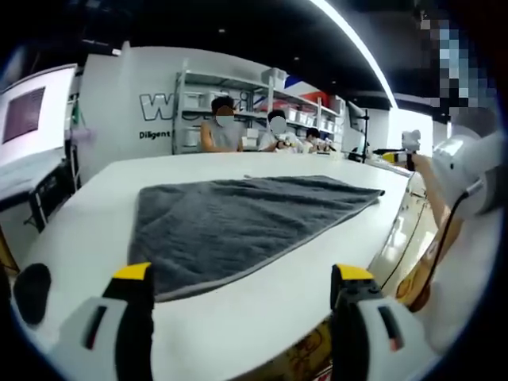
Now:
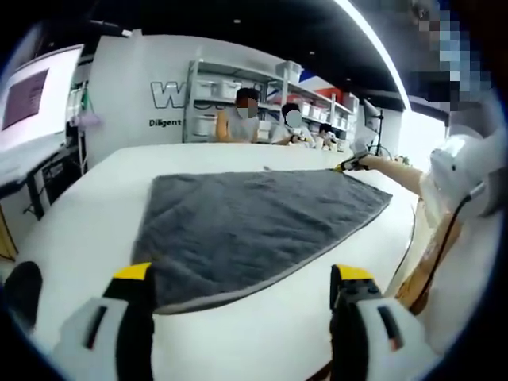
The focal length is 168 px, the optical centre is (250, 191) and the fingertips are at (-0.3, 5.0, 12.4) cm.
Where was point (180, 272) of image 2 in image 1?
[170, 267]
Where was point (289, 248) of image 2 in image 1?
[263, 244]
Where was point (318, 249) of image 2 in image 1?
[291, 244]
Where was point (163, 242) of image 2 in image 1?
[154, 245]
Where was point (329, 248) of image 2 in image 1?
[301, 242]
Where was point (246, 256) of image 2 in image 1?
[225, 252]
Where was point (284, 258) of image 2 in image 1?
[258, 252]
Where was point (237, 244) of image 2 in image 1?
[218, 243]
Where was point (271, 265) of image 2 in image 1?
[247, 259]
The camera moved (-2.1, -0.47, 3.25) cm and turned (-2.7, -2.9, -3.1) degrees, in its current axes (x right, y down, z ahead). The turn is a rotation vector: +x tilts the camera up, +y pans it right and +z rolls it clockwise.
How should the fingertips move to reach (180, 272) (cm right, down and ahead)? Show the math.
In image 1: (170, 267)
Lens distortion: large, but it has little effect on this depth
With the camera's turn undone = (170, 267) rotated by (2.7, 2.9, 3.1) degrees = (178, 252)
Parallax in y = 252 - 272 = -20 px
Pixels from centre = 252 - 191 = 61 px
Depth = (focal length × move down - pixels from centre × move ahead) / parallax = (168 × (-0.47) - 61 × 3.25) / (-20) = (-78.96 - 198.25) / (-20) = -277.21 / (-20) = 13.9 cm
Right of the camera ≈ -6.7 cm
Down from the camera ≈ 7.9 cm
Offset = (right, down, depth) - fingertips = (-6.7, 7.9, 13.9) - (-0.3, 5.0, 12.4) = (-6.4, 2.9, 1.5) cm
Is that point where the fingertips would close? no
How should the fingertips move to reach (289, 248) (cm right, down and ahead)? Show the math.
In image 1: (263, 244)
Lens distortion: too large to triangulate
Estimated depth ≈ 19.4 cm
Right of the camera ≈ 4.8 cm
Down from the camera ≈ 7.0 cm
Offset = (right, down, depth) - fingertips = (4.8, 7.0, 19.4) - (-0.3, 5.0, 12.4) = (5.1, 2.0, 7.0) cm
Is that point where the fingertips would close? no
